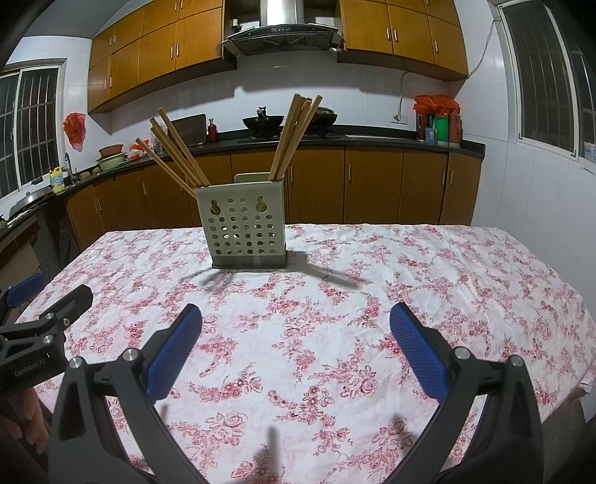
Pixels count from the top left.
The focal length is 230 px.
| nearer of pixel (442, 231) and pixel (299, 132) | Pixel (299, 132) |
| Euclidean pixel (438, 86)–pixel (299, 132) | 2.3 m |
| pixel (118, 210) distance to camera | 1.5 m |
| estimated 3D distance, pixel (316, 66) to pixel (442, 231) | 1.8 m |
